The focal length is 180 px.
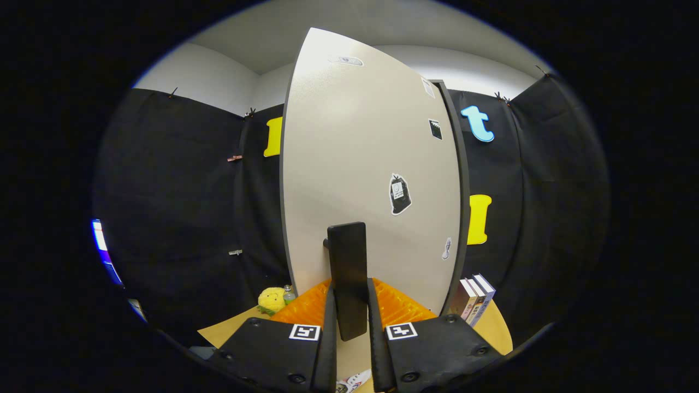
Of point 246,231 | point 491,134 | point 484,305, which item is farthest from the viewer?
point 246,231

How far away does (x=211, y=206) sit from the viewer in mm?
768

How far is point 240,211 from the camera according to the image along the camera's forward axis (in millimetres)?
914

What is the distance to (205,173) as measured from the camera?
0.728 metres

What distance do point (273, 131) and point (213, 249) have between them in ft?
2.813

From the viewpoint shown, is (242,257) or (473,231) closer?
(473,231)

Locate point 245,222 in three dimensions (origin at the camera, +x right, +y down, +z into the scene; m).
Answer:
(-0.648, 0.132, 0.924)

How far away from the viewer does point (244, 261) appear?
3.020ft

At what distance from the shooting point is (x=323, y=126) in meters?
0.140

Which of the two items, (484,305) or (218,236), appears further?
(218,236)

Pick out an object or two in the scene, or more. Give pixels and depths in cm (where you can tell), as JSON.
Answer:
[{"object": "dark strip", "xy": [464, 207], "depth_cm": 28.0}, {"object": "orange ribbed mat", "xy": [396, 309]}, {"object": "tan worktop", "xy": [494, 327]}, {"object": "yellow plush toy", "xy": [271, 299], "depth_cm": 53.8}, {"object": "dark upright handle", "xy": [347, 272]}]

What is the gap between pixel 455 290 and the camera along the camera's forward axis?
11.42 inches

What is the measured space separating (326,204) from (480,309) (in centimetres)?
54.6

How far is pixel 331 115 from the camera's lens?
5.63 inches

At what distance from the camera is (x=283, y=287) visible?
95.4cm

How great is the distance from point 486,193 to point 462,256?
1.895 ft

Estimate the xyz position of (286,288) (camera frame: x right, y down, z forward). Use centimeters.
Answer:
(-26.1, 37.5, 58.3)

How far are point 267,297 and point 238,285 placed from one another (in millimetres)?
534
